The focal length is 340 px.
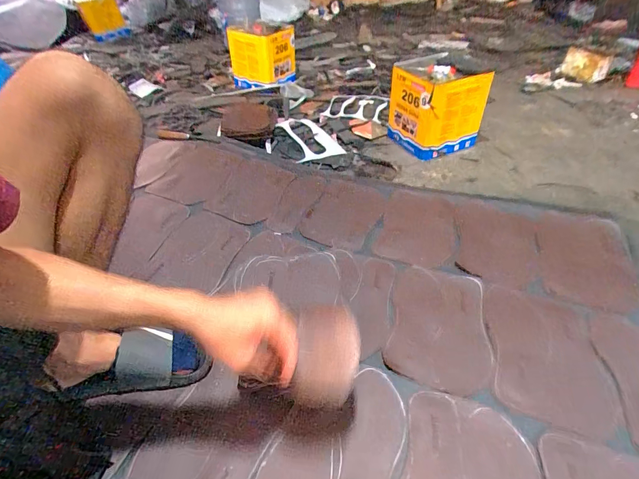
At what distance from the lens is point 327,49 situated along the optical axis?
2443 mm

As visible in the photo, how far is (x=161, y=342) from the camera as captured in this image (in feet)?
1.820

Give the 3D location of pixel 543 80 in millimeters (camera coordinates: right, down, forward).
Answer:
(1019, -725, 1543)

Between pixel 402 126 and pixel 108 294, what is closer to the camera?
pixel 108 294

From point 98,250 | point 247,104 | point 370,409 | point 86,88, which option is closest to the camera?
point 86,88

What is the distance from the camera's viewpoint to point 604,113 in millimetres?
1276

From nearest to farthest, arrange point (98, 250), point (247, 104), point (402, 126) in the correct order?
point (98, 250) → point (402, 126) → point (247, 104)

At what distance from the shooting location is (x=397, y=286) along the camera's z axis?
692 millimetres

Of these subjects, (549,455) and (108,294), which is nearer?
(108,294)

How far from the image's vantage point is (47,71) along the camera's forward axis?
1.182 ft

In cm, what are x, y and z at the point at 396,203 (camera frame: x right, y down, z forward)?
(21.0, -9.7, 92.6)

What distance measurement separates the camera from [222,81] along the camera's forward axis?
2.008 metres

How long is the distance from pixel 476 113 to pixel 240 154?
30.30 inches

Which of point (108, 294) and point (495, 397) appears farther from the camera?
point (495, 397)

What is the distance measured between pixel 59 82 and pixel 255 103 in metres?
1.311

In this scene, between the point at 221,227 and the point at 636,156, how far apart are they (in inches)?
55.46

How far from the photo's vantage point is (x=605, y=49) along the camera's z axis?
57.31 inches

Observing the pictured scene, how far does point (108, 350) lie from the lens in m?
0.504

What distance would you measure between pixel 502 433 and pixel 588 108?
137.3cm

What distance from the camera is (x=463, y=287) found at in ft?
2.256

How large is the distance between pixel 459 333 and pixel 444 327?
25 millimetres

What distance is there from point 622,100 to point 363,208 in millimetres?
1243

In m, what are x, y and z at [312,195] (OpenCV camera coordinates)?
(-0.019, -0.125, 0.957)
